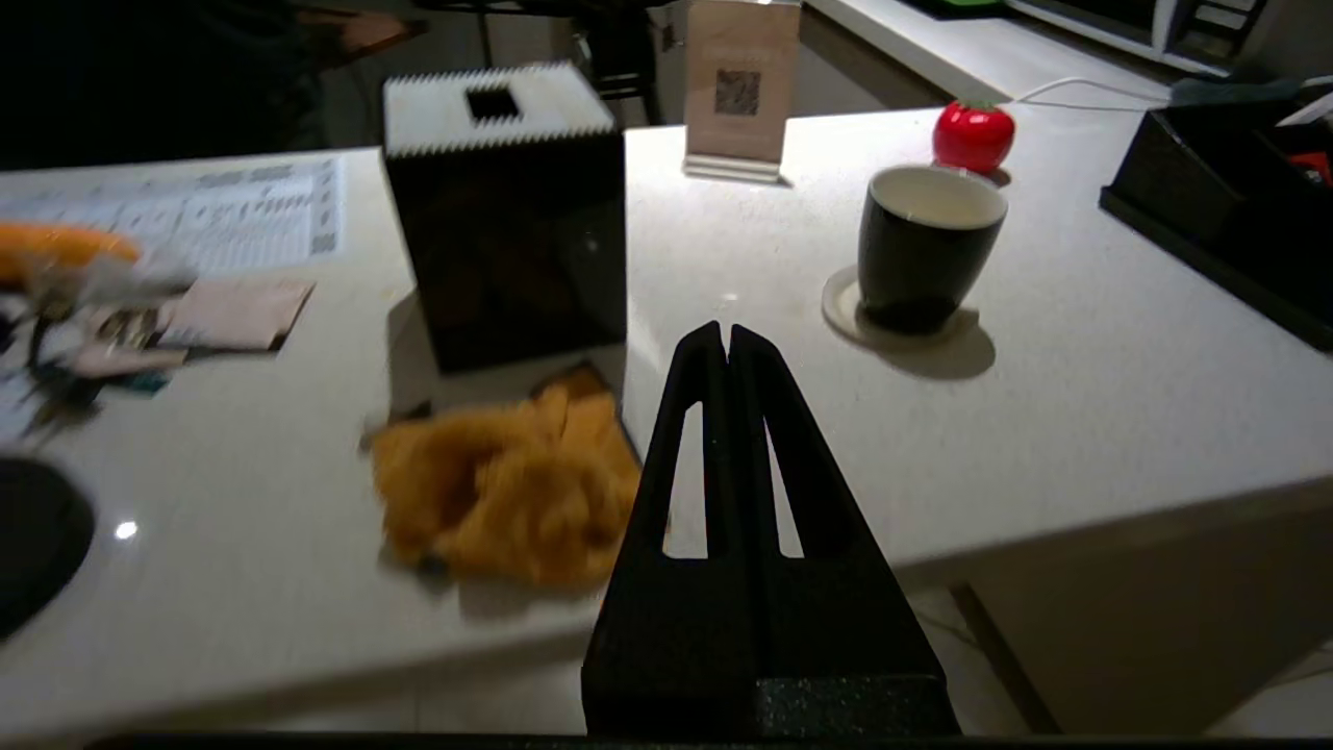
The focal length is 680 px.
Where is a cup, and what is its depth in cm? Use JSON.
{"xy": [925, 245], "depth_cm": 43.2}
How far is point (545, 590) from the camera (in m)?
0.317
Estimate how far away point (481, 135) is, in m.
0.357
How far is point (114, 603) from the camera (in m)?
0.307
